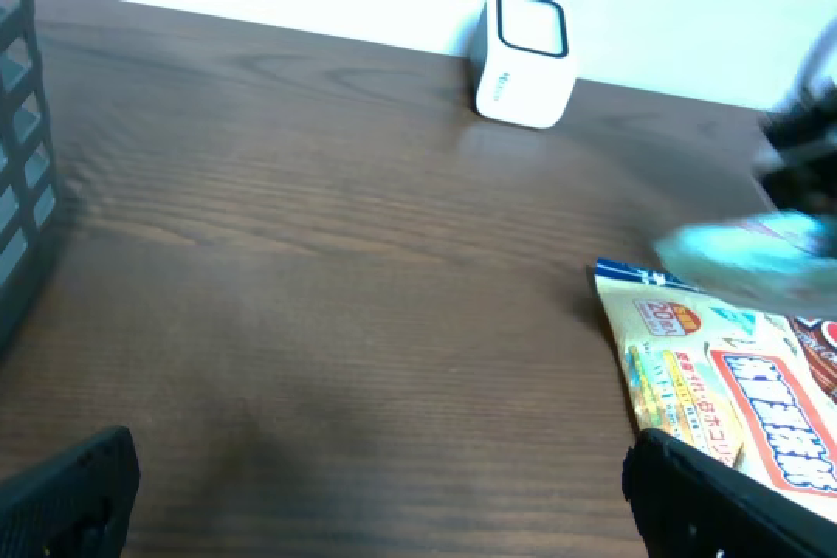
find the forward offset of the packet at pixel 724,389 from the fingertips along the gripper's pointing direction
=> Close to 14.2 cm.
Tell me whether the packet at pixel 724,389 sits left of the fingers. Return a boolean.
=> false
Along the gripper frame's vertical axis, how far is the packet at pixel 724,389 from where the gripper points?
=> You'd move 9.6 cm down.
